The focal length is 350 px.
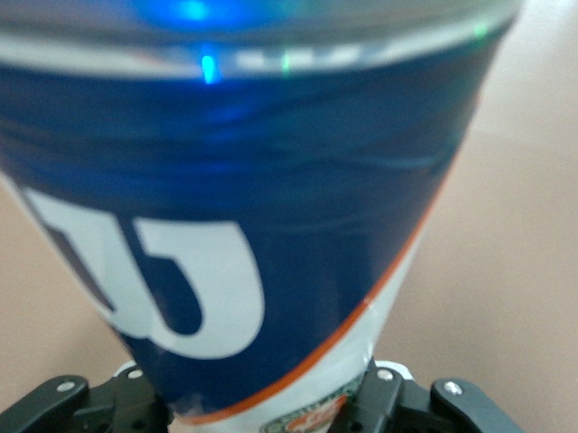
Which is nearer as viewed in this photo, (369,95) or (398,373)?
(398,373)

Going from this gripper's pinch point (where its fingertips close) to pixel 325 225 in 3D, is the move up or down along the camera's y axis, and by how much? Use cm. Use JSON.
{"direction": "up", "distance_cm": 6.0}

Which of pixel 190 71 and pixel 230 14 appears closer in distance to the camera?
pixel 190 71

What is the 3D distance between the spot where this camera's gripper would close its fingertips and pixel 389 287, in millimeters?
73

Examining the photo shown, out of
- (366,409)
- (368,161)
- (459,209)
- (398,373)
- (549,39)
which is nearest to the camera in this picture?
(366,409)

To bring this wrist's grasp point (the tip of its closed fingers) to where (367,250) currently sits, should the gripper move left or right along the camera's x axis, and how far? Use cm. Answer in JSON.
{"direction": "right", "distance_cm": 4.5}

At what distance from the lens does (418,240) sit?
0.265 m

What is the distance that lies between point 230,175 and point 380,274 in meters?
0.095

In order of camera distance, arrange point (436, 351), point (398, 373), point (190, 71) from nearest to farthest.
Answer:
point (398, 373), point (190, 71), point (436, 351)

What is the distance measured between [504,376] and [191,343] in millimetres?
204

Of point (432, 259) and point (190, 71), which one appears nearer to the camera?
point (190, 71)

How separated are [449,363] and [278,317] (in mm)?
162

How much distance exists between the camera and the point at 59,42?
147mm

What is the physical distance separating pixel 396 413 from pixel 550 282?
0.228 m

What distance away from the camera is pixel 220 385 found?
9.7cm

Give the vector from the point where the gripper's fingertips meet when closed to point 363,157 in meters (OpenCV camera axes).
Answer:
(0.047, -0.095, 0.016)

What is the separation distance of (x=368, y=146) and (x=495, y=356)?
6.15 inches

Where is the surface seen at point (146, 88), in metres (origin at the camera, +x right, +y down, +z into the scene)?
(-0.056, -0.051, 0.134)

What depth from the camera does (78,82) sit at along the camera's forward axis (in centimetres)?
13.3

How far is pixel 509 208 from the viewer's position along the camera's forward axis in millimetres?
306

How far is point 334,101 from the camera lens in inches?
7.10

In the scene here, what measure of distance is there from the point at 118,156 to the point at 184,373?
75 mm

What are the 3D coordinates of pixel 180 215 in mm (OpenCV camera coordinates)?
(-35, -2, 111)

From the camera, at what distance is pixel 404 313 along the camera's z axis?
23.5 cm

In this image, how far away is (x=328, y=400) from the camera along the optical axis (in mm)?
103

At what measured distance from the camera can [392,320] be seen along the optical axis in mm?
232

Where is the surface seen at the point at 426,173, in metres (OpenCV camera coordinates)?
(0.091, -0.031, 0.234)
